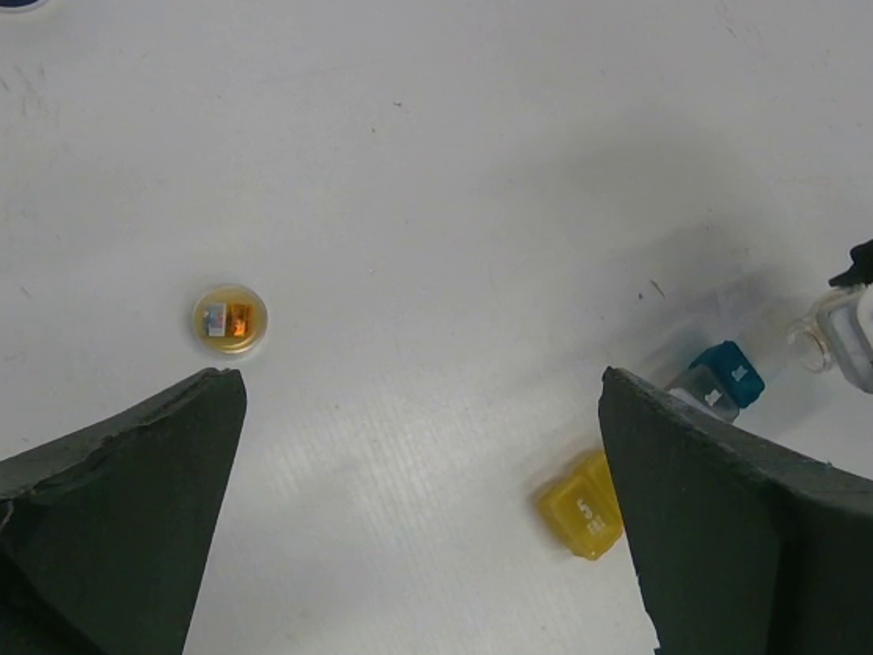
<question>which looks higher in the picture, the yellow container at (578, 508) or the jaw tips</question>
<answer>The jaw tips.</answer>
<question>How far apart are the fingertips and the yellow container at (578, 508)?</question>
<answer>22.8 cm.</answer>
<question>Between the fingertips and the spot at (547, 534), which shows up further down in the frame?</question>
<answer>The spot at (547, 534).</answer>
